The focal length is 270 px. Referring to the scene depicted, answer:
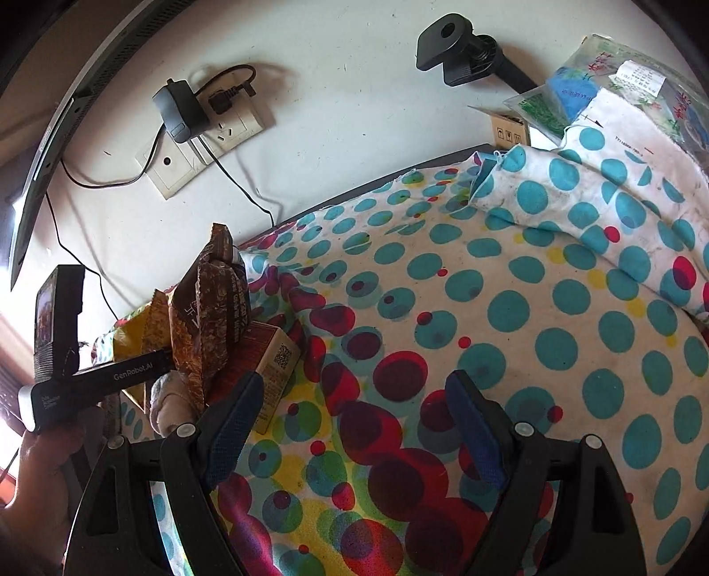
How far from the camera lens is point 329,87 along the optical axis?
8.98 inches

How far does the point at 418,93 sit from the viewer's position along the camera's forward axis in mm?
235

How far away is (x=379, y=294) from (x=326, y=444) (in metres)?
0.10

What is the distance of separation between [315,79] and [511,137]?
0.23 metres

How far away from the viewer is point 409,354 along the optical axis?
139 mm

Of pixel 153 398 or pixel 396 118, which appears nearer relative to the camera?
pixel 153 398

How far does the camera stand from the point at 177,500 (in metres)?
0.04

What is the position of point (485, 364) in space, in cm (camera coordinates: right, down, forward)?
(6.3, 3.0, 11.7)

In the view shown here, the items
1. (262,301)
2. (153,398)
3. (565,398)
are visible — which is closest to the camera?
(565,398)

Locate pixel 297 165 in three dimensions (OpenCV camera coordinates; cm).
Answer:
(-6.7, -16.0, 29.2)

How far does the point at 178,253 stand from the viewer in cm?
35.6

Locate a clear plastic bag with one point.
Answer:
(621, 79)

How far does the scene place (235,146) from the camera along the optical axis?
263 mm

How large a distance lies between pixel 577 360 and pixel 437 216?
15.3 cm

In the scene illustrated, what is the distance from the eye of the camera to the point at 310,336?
0.532ft

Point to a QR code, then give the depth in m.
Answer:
(283, 356), 0.157 m

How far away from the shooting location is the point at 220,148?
25.5cm

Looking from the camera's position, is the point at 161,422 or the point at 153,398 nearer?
the point at 161,422

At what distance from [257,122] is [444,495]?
1.145 feet
